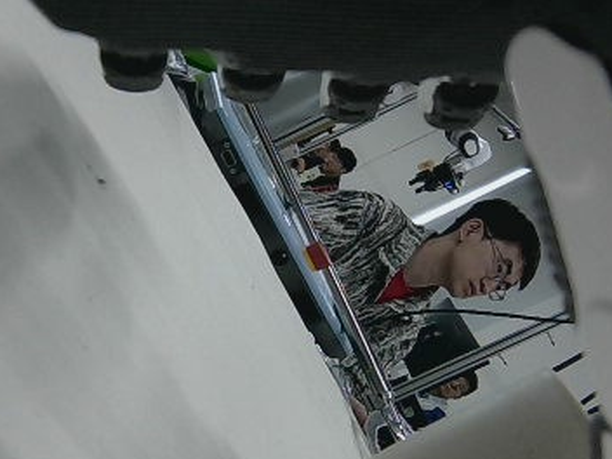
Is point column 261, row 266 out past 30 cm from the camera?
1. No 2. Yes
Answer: 2
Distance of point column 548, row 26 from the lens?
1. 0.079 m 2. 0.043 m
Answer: 1
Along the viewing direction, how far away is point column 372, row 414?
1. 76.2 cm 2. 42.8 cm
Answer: 1
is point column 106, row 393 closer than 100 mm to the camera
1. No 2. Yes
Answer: 1
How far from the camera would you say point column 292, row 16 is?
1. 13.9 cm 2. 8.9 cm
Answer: 2
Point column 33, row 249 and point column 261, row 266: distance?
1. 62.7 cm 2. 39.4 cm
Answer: 2
